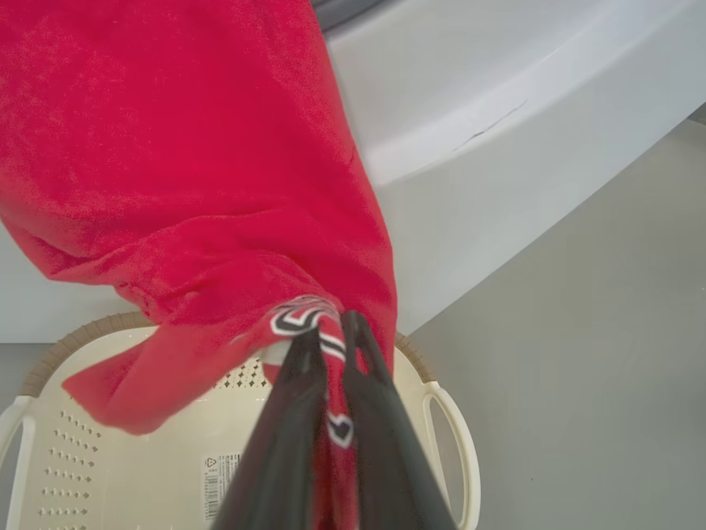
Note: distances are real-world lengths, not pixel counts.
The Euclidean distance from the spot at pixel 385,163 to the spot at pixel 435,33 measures 68 millimeters.
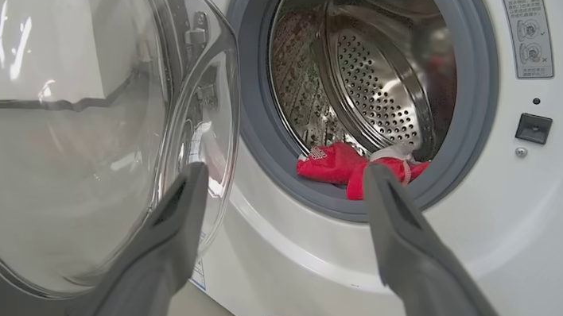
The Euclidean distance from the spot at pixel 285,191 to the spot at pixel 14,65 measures 380 millimeters.
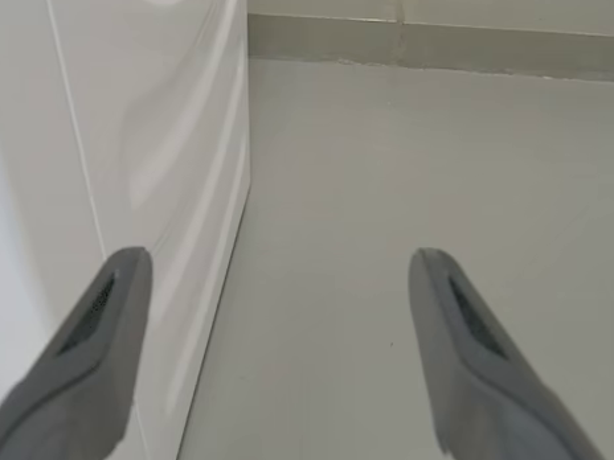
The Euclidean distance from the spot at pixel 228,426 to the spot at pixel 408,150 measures 478 millimeters.
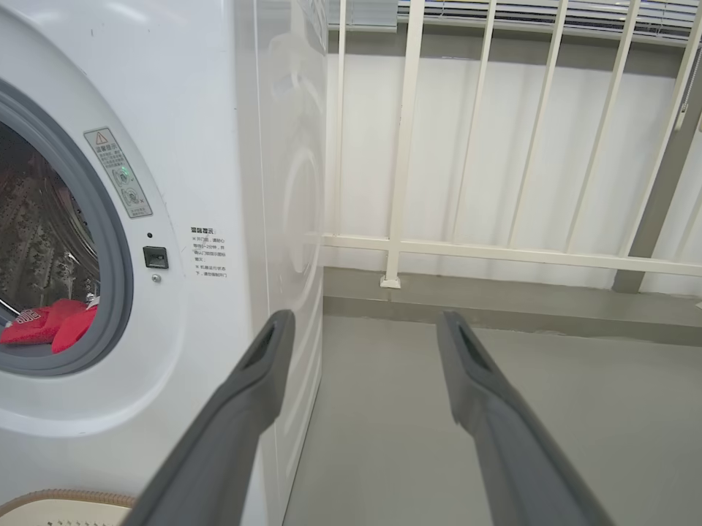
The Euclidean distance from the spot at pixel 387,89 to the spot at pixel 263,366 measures 1318 millimeters.
